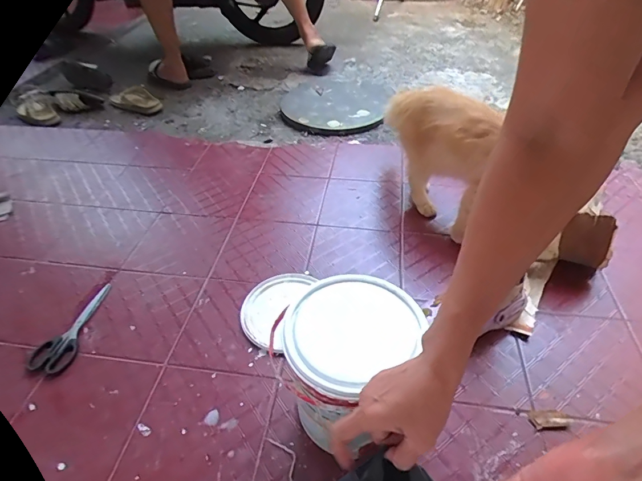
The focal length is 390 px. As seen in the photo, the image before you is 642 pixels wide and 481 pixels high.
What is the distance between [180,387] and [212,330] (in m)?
0.11

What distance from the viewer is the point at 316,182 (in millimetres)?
1083

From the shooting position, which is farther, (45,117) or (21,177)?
(45,117)

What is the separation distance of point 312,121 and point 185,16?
108.3 centimetres

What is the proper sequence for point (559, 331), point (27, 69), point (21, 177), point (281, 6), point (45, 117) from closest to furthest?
point (559, 331) → point (21, 177) → point (45, 117) → point (27, 69) → point (281, 6)

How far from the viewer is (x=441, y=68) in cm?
183.3

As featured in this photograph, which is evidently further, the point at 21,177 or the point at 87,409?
the point at 21,177

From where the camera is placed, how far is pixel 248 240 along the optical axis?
0.90 m

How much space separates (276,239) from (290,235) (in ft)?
0.11

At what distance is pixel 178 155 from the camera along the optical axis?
1.17 meters

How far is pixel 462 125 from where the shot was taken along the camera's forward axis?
2.552ft

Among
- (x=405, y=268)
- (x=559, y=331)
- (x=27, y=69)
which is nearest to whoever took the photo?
(x=559, y=331)

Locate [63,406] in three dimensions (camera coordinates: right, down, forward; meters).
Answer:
(-0.413, 0.266, 0.629)

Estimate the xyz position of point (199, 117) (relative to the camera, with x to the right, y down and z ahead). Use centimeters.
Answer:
(-45.4, -45.9, 146.2)

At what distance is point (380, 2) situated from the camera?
2479 millimetres

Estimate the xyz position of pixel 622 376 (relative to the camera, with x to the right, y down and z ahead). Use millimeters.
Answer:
(482, 218, 626)

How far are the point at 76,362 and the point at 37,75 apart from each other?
1522 millimetres

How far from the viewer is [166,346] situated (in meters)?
0.71

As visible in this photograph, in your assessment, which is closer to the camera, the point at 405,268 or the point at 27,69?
the point at 405,268

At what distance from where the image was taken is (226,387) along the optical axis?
644mm

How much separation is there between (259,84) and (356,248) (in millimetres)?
1125

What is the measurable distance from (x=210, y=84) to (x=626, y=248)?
156.7 centimetres

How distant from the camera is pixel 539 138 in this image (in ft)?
1.00
